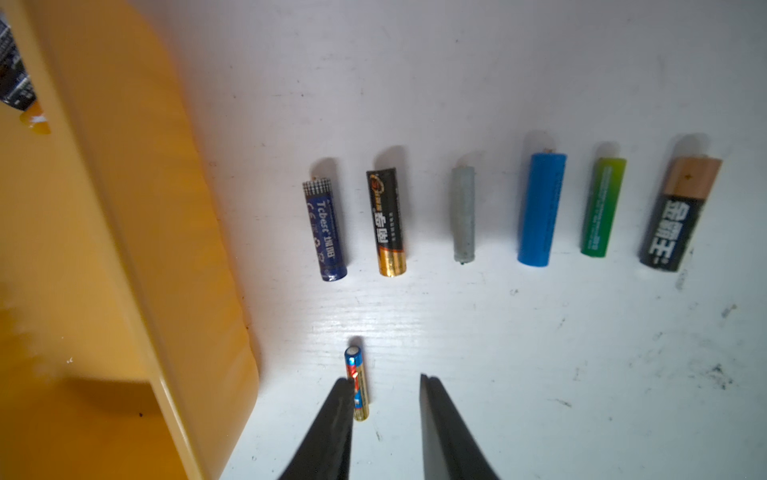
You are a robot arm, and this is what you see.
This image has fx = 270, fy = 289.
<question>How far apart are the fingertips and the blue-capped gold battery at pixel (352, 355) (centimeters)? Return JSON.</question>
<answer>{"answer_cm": 5.8}</answer>
